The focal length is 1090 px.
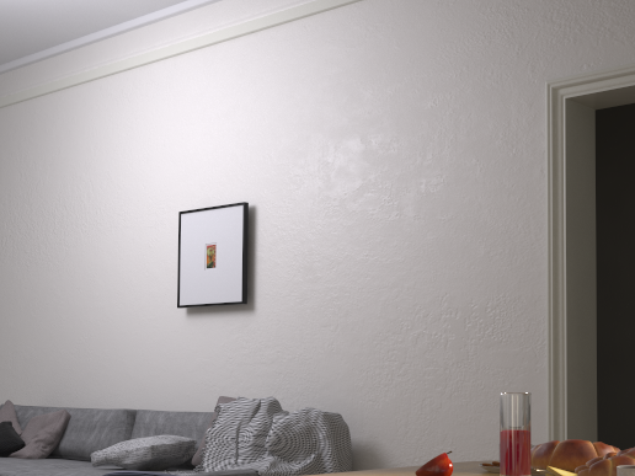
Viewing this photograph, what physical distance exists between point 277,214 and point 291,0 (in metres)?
1.19

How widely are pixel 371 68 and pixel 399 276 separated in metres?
1.11

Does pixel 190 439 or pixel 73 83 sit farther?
pixel 73 83

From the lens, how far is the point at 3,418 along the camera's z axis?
273 inches

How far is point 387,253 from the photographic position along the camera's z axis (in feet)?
18.1

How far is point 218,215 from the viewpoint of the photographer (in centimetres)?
634

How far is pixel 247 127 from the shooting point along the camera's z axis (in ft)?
20.8

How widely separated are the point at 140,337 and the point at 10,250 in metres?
1.67

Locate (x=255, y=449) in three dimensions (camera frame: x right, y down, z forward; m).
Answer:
(-0.30, 1.03, 5.25)

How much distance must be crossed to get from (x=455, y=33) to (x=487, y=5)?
0.21 metres

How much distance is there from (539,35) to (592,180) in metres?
0.71

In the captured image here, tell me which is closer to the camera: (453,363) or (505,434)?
(505,434)

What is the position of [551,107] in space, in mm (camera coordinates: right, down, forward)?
(1054, -585, 4905)

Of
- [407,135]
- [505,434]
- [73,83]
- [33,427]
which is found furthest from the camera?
[73,83]

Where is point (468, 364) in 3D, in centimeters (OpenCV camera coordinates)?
(71, 60, 510)

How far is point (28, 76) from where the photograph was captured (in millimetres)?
8000

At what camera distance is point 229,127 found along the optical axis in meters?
6.44

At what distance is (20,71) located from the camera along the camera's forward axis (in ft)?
26.5

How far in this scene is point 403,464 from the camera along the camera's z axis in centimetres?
530

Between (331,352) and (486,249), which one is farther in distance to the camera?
(331,352)

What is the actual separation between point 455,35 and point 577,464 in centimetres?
393

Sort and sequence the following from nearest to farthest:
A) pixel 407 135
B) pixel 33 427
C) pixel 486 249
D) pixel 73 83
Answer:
pixel 486 249 < pixel 407 135 < pixel 33 427 < pixel 73 83

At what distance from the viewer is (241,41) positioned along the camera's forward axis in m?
6.45
